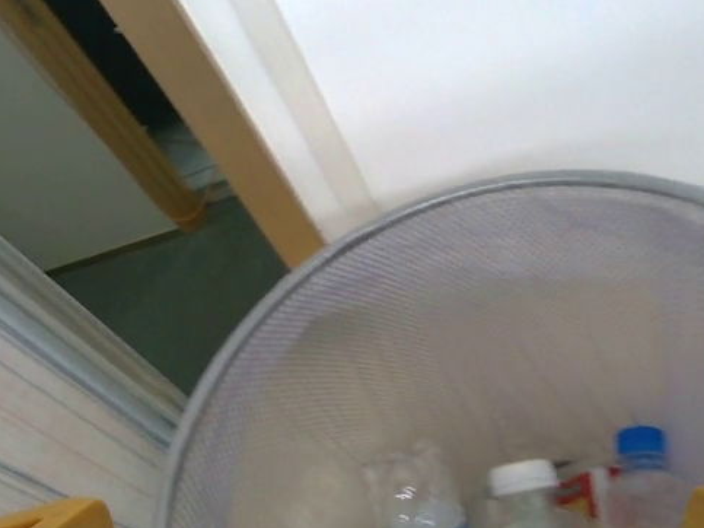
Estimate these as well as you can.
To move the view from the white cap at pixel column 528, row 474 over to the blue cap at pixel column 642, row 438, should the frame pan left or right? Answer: right
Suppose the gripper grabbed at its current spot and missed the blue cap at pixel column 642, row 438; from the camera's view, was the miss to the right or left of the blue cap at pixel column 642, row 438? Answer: left
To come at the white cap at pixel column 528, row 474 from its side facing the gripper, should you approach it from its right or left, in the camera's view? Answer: left
